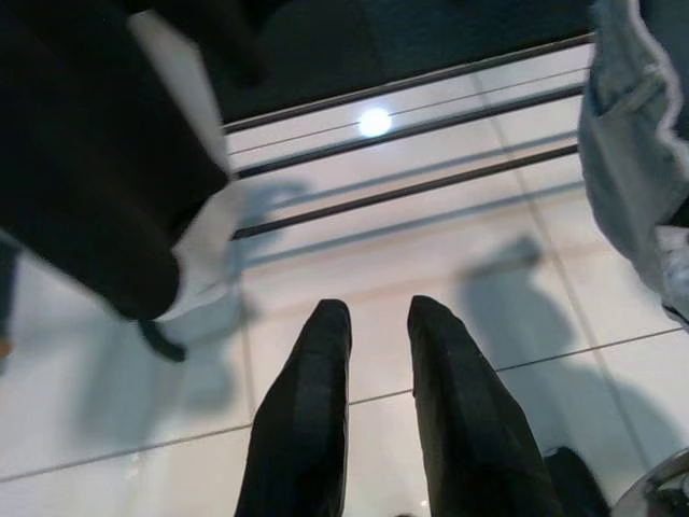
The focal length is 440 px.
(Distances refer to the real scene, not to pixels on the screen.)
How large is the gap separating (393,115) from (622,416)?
0.643m

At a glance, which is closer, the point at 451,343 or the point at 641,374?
the point at 451,343

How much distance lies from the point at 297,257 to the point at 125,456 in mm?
418

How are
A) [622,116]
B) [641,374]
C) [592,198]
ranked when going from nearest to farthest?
[622,116], [592,198], [641,374]

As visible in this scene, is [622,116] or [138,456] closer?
[622,116]

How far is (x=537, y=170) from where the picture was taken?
79.1 centimetres

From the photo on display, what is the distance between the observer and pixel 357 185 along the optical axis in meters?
0.811

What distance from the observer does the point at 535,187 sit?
0.771 metres

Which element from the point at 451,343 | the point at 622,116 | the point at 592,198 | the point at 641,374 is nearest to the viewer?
the point at 451,343

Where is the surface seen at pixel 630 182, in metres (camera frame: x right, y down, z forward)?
(0.222, -0.059, 0.340)

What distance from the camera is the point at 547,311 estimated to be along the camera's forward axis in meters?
0.681

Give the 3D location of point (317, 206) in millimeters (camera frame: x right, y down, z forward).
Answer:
(-55, -95, 803)

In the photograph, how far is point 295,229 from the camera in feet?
2.623

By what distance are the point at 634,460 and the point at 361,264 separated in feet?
1.568

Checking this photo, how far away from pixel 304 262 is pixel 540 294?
0.396 m

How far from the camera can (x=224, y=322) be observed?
757mm

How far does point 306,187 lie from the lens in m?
0.824

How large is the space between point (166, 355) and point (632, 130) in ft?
2.272

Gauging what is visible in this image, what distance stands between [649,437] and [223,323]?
0.662 meters

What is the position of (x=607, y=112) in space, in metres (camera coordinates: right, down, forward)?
(0.204, -0.114, 0.339)

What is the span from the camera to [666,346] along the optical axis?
63.9cm

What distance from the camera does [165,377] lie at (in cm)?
73.2

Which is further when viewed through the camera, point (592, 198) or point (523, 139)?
point (523, 139)
